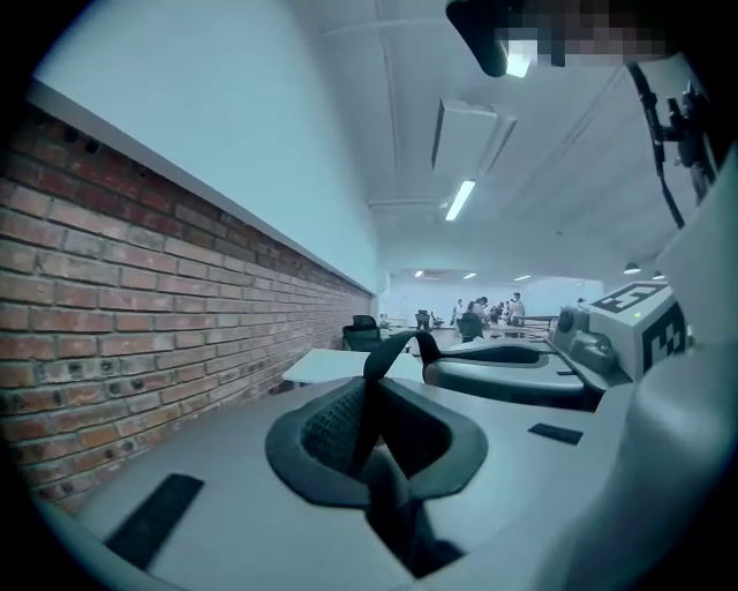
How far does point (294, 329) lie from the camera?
3.580ft

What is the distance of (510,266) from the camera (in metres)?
3.320

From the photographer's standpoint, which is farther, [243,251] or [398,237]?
[398,237]

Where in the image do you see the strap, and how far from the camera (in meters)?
[386,358], 0.105 meters

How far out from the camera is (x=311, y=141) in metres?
0.821

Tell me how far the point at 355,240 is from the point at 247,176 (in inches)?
62.37

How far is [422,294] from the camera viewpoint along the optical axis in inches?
194.31

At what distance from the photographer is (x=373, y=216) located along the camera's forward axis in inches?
123.48

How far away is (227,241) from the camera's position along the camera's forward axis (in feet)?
1.869

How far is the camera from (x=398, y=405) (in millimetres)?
83

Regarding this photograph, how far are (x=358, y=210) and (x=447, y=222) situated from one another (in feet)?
8.688

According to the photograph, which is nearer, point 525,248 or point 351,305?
point 351,305

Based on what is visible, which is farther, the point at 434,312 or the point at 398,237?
the point at 434,312

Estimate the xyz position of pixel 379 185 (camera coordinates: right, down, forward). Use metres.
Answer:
(0.185, -1.787, 2.570)

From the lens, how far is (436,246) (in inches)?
147.83

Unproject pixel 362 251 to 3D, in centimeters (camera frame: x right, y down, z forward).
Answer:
(-8.3, -61.2, 239.2)

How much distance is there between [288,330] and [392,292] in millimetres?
4329

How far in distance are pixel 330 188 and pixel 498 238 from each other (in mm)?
3982
